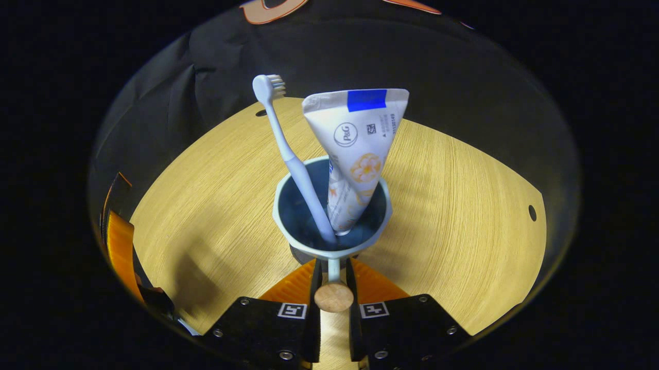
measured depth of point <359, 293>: 76 mm
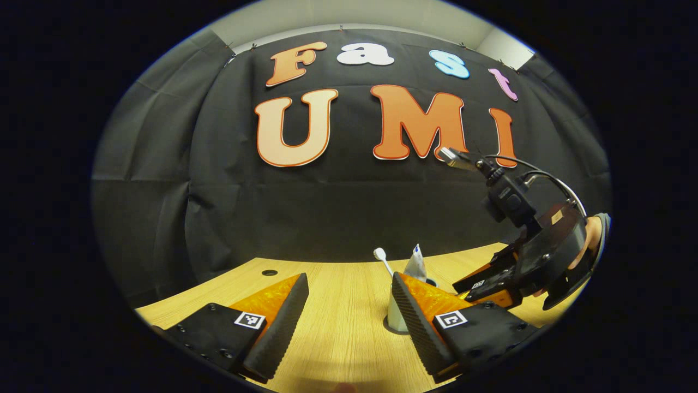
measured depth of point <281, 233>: 587 mm
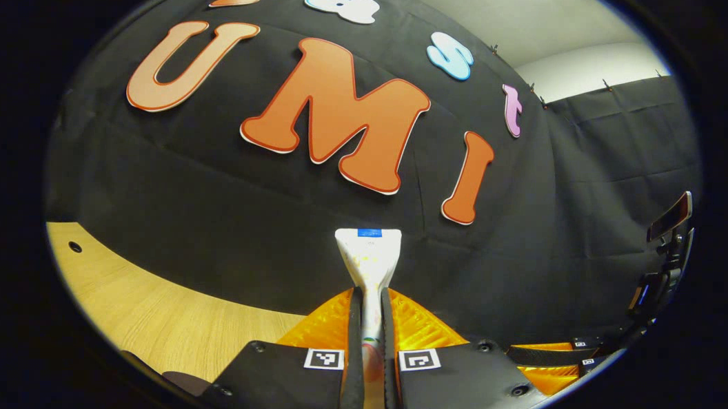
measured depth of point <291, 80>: 380 mm
